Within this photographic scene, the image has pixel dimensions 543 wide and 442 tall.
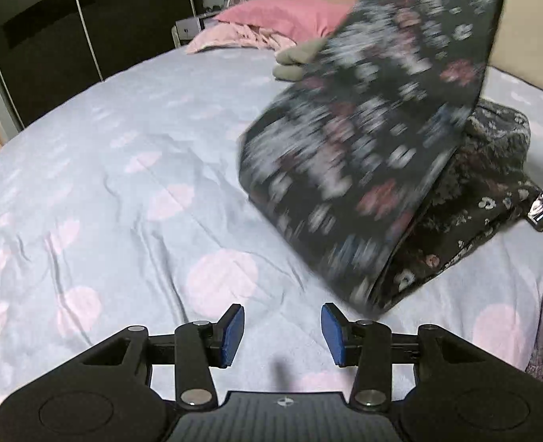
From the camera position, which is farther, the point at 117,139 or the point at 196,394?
the point at 117,139

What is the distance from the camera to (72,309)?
20.8 cm

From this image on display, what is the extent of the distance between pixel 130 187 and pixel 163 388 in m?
0.24

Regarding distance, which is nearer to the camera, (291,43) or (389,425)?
(389,425)

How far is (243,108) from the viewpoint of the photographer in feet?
1.39

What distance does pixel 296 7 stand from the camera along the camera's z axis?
0.95 metres

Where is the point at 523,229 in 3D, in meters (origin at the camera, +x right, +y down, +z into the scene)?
(0.227, 0.002, 0.200)

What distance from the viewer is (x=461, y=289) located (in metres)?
0.18

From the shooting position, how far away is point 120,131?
47.9 cm

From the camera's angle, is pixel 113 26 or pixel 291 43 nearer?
pixel 291 43

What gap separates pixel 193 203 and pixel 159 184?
0.07 m

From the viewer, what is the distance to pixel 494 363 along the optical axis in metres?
0.06

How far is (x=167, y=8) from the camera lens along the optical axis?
5.467 ft

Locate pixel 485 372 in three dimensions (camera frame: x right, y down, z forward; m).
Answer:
(0.054, 0.037, 0.054)

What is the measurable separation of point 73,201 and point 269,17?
1.09 m

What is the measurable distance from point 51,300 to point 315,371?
0.800ft

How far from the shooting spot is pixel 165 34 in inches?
69.79
